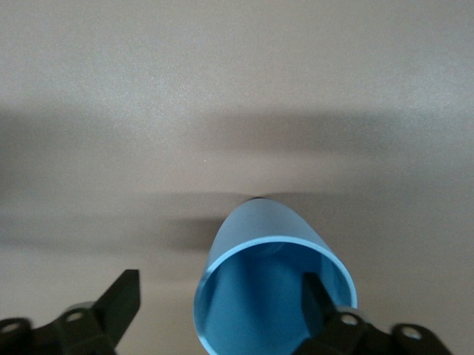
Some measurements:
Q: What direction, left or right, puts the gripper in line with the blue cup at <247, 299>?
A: Right, judging by the image.
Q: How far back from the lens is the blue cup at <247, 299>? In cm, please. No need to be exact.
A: Somewhere near 19 centimeters.
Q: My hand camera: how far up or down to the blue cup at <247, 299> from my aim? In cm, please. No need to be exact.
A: 2 centimeters down in the wrist view.
